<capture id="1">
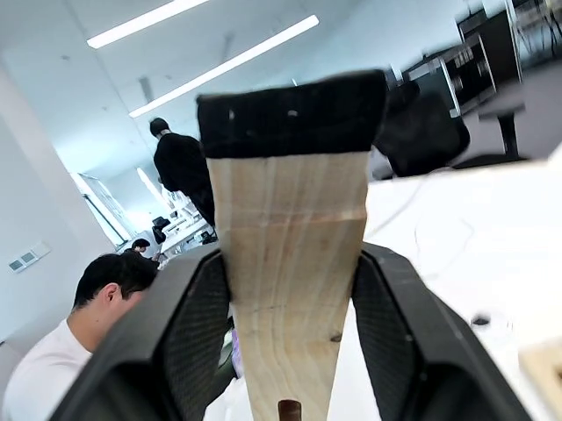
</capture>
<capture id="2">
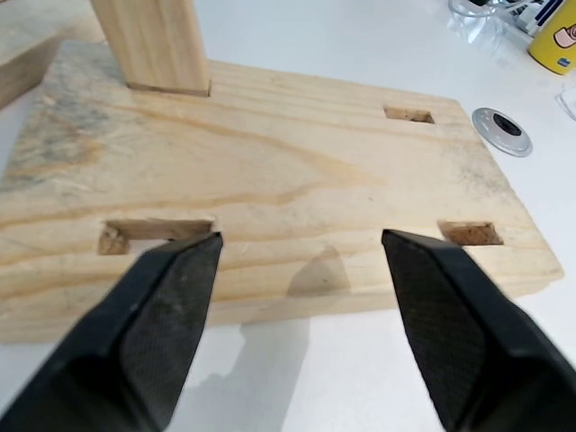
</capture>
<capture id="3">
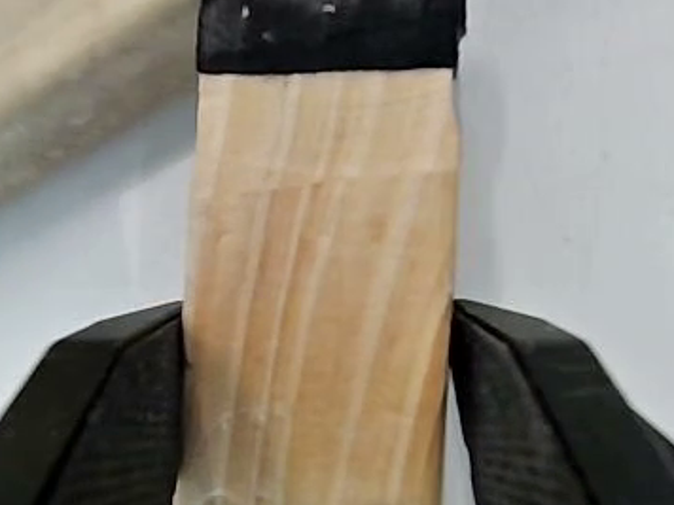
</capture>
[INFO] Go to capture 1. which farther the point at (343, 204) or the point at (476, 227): The point at (476, 227)
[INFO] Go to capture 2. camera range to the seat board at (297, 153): 13.2 cm
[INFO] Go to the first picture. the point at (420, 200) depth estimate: 85.7 cm
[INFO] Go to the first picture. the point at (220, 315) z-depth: 8.2 cm
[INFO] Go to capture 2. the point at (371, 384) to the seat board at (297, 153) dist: 10.8 cm
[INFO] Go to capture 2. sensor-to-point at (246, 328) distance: 11.5 cm
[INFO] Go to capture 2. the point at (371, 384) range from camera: 11.5 cm
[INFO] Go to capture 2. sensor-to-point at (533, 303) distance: 15.4 cm
